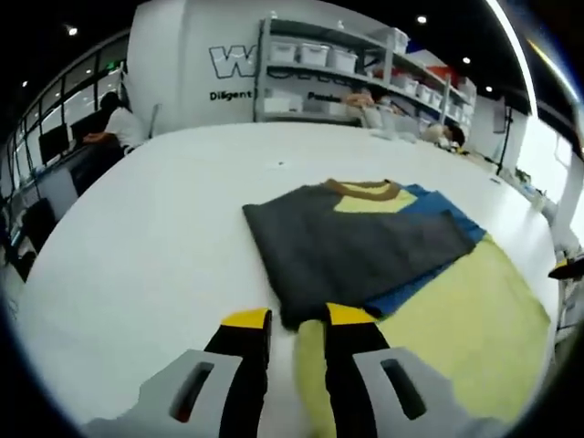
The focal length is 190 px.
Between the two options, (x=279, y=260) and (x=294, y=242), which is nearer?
(x=279, y=260)

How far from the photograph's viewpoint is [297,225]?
0.657 ft

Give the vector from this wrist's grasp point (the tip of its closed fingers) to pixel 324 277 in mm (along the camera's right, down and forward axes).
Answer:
(25, -4, 21)

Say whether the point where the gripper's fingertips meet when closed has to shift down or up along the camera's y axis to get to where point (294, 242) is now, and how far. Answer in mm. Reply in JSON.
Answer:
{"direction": "up", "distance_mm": 28}

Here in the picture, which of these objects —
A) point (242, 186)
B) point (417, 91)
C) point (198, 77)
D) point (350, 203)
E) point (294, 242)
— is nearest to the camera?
point (294, 242)

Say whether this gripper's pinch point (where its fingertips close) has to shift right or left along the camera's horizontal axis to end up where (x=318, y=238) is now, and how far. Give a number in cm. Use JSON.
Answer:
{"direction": "right", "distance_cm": 2.5}

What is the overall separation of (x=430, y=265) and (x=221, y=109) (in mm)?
2543

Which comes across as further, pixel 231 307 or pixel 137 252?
pixel 137 252

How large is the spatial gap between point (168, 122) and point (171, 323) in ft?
7.811

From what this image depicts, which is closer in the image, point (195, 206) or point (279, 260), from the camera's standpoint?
point (279, 260)

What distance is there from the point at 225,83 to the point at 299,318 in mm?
2567

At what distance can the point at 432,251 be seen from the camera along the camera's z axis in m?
0.174

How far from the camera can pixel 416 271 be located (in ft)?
0.500

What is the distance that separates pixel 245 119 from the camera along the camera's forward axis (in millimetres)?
2177

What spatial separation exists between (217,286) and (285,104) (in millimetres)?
2036

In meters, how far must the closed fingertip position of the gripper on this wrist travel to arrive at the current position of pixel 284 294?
0.009

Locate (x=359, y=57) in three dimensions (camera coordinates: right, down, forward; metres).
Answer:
(0.949, -2.383, 2.021)

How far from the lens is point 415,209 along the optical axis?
9.70 inches

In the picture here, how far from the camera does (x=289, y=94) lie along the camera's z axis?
1.861 meters

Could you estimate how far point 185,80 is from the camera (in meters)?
1.596

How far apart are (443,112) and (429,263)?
12.152 ft

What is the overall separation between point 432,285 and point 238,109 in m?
2.552

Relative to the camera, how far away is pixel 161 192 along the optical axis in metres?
0.249

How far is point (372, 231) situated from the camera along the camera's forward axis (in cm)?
20.0

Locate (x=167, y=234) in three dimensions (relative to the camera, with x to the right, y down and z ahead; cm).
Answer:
(-14.1, 1.7, 17.9)

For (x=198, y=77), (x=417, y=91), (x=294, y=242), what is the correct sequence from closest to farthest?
(x=294, y=242) → (x=198, y=77) → (x=417, y=91)

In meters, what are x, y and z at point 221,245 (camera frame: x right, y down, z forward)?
(-0.071, 0.026, 0.174)
